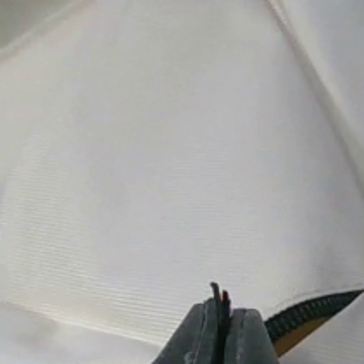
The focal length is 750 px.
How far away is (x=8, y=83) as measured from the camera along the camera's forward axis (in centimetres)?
28.7

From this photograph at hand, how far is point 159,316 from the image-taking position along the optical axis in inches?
7.72

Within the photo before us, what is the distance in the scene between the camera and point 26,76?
0.934ft

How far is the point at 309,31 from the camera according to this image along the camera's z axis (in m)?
0.23
